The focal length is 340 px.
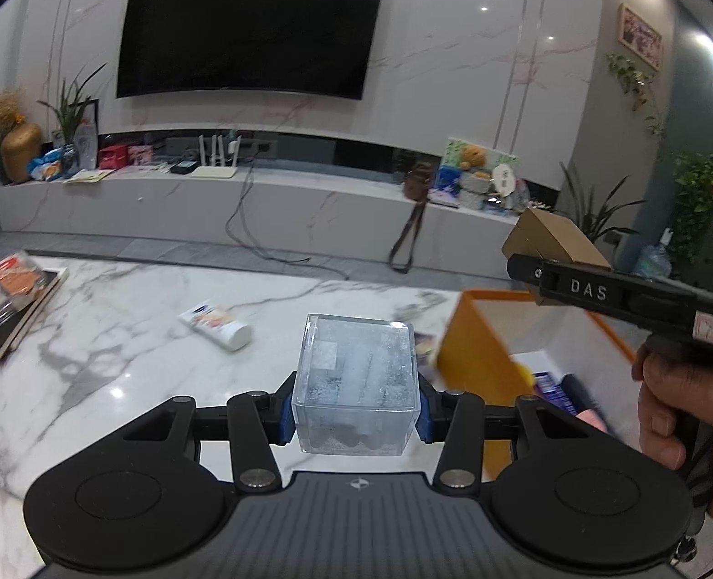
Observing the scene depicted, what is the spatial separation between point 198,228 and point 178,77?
72.3 centimetres

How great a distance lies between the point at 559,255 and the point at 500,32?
1.648 meters

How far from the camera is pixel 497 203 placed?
4.961 feet

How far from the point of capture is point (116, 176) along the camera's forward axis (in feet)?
4.101

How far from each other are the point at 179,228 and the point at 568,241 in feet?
5.054

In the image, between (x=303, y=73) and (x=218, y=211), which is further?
(x=218, y=211)

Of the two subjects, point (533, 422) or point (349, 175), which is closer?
point (533, 422)

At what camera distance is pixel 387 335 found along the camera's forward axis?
0.428ft

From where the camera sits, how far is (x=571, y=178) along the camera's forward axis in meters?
1.534

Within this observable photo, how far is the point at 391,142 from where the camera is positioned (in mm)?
1484

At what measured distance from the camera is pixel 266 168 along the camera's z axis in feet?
4.870

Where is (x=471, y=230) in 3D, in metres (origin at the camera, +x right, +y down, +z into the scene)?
(0.519, -0.269, 1.459)

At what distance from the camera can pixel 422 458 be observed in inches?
12.28

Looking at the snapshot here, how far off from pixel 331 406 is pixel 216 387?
28.5 centimetres

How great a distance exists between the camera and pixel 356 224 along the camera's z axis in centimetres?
142.9

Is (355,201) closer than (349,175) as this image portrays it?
Yes

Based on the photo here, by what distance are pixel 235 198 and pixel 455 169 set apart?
1.021m

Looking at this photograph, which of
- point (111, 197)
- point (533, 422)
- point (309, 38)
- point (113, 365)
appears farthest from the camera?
point (111, 197)

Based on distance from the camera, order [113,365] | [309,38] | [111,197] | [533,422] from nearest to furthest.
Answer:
1. [533,422]
2. [113,365]
3. [309,38]
4. [111,197]

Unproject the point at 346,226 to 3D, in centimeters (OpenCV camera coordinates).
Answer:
(-4.1, -26.8, 143.4)

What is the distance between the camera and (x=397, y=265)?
5.013ft

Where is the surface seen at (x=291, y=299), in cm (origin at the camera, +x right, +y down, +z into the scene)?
(-9.8, 1.6, 50.6)
